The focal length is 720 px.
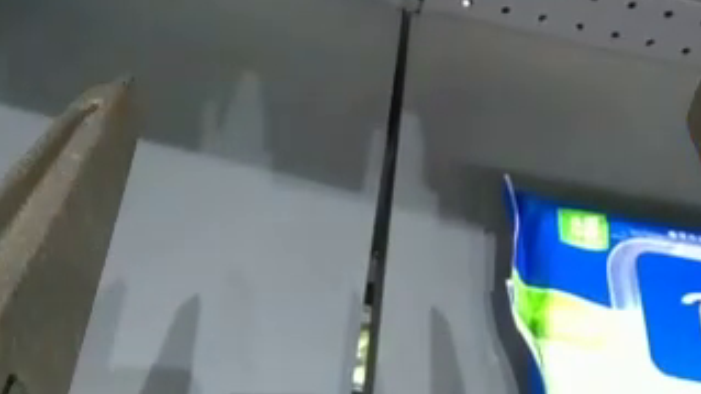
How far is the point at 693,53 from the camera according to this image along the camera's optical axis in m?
0.47

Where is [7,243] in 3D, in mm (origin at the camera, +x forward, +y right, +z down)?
(87, -40, 5)

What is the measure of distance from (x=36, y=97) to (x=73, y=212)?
0.964 feet

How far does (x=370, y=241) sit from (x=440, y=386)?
7.4 centimetres

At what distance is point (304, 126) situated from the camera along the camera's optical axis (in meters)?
0.38

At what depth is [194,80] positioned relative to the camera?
1.275 ft

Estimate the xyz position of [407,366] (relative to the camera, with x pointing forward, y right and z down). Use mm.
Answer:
(312, 25, 70)

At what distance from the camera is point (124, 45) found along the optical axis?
39.5 centimetres

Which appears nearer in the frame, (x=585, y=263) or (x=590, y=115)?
(x=585, y=263)

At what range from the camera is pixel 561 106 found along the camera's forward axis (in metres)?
0.43

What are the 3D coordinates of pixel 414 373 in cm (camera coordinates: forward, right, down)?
(31.1, 2.7, 7.2)

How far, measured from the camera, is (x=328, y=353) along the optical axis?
0.31 meters

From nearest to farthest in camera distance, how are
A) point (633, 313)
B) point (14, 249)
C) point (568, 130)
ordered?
point (14, 249) < point (633, 313) < point (568, 130)

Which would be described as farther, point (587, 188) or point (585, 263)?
point (587, 188)

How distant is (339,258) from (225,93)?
0.376 ft

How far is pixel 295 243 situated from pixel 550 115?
7.14 inches

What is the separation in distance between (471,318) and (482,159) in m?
0.10

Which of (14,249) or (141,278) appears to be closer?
(14,249)

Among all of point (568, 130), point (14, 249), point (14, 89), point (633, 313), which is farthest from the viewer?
point (568, 130)

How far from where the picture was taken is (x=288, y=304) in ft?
1.05

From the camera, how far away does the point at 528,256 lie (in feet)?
1.05

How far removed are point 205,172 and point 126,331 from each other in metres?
0.09

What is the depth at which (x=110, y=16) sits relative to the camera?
0.41 metres
